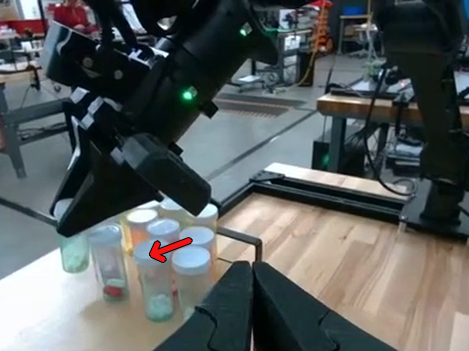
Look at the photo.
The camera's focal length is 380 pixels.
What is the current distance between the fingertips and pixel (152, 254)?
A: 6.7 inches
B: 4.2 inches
A

